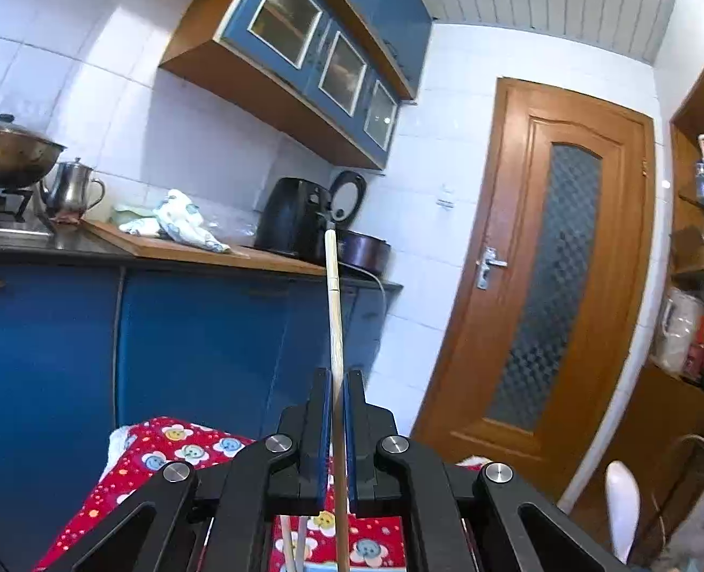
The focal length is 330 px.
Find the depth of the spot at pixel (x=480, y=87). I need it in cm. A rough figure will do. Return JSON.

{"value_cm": 137}

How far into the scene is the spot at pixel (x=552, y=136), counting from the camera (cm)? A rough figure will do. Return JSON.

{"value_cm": 121}

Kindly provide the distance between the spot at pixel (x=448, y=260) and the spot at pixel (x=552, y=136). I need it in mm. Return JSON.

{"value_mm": 792}

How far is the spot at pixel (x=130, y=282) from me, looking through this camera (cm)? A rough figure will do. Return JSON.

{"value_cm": 45}

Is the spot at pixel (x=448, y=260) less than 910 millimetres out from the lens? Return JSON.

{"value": false}

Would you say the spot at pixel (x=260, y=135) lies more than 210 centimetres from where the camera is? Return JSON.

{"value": false}

